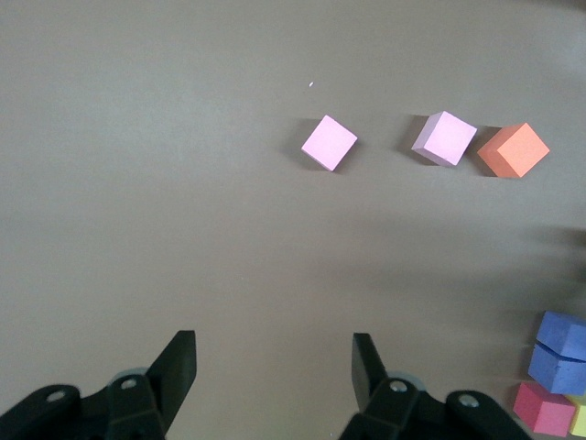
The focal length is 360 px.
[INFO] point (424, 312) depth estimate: 648 mm
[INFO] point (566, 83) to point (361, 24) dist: 359 mm
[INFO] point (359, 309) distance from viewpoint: 645 mm
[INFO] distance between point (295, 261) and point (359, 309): 147 mm
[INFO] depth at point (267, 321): 646 mm
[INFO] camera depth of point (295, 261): 630 mm
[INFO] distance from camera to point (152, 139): 596 mm
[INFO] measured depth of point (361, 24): 572 mm
